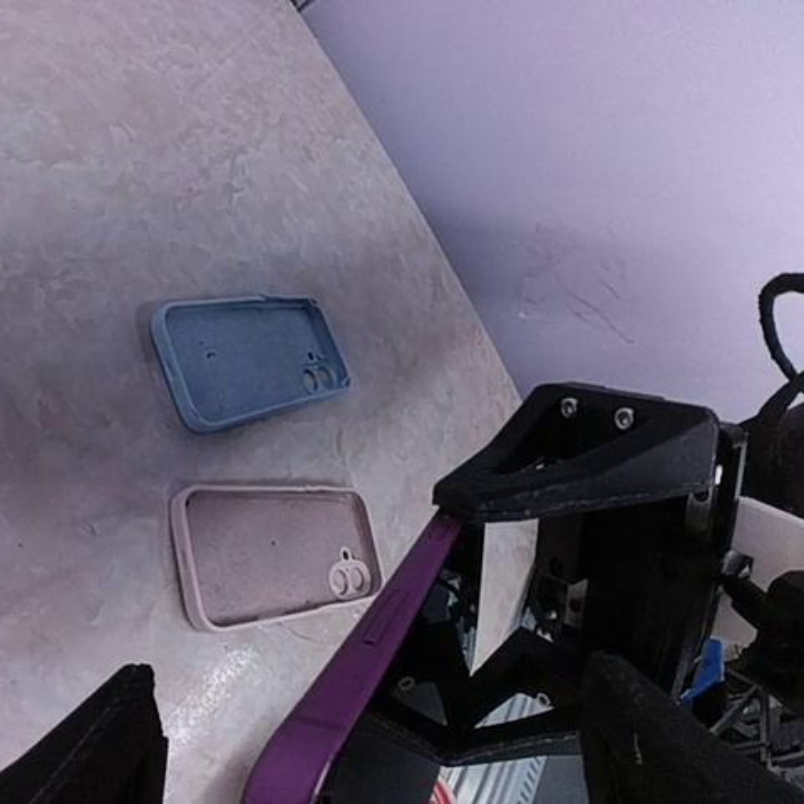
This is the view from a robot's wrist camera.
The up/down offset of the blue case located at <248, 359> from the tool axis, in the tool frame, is 4.8 cm down.
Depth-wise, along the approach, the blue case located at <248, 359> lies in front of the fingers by 27.7 cm.
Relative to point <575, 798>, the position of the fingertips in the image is higher.
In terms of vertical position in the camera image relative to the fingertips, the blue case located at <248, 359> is further up.
